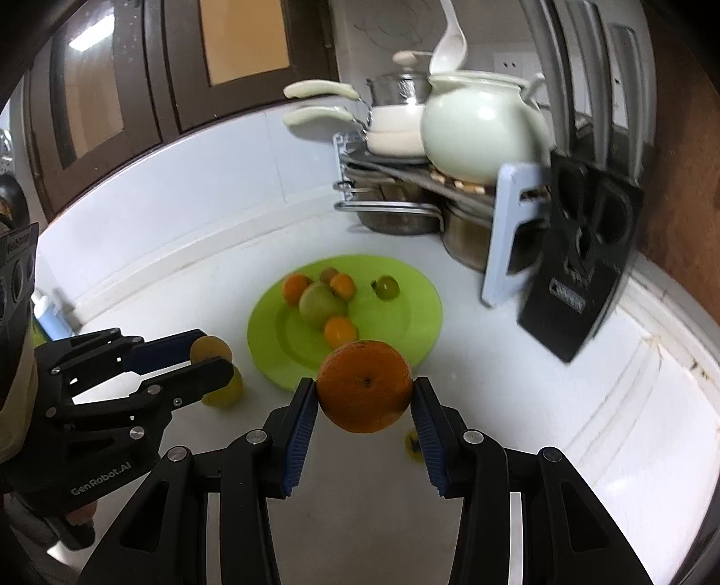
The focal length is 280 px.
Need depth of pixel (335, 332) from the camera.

Estimated at 26.7 cm.

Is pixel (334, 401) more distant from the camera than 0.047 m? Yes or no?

yes

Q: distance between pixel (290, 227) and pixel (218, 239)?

Roughly 15.4 cm.

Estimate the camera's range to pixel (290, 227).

That's 54.5 cm.

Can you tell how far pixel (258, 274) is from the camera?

Its depth is about 42.2 cm.

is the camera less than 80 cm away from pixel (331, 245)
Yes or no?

yes

